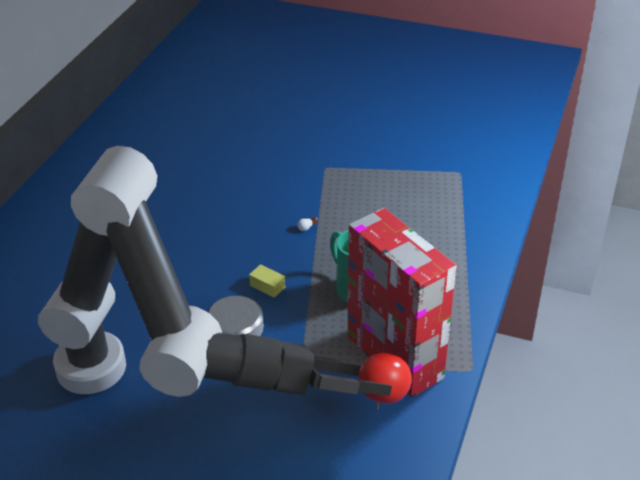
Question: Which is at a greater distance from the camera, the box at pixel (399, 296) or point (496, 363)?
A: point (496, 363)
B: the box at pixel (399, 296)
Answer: A

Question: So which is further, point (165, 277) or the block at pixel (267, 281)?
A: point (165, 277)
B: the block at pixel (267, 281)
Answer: B

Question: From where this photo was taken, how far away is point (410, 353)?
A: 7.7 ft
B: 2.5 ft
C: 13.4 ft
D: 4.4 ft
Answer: D

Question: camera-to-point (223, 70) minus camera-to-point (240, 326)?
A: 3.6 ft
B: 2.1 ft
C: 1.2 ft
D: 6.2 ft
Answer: B

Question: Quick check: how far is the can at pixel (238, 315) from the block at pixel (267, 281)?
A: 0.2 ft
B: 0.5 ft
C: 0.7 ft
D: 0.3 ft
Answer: D

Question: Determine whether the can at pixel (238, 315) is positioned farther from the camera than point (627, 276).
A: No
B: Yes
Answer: A

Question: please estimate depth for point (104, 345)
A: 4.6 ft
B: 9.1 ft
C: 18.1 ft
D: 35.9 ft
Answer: A

